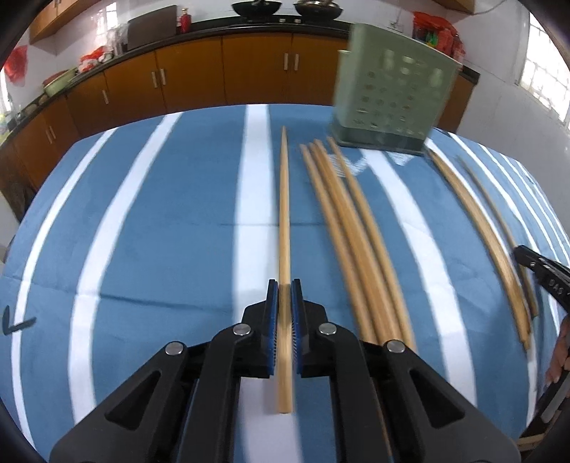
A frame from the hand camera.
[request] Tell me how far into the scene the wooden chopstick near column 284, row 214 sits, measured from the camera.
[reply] 16.2 cm
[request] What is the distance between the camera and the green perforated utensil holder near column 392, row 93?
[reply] 17.7 cm
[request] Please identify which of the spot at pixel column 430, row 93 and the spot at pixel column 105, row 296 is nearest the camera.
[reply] the spot at pixel column 105, row 296
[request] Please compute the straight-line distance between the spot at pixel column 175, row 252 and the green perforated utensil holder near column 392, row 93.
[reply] 25.2 cm
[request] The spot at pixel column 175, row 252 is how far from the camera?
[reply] 14.3 cm
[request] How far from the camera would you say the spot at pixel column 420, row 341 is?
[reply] 11.1 cm
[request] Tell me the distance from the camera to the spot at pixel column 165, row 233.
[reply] 15.1 cm
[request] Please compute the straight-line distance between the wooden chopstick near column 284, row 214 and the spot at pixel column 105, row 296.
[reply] 14.9 cm
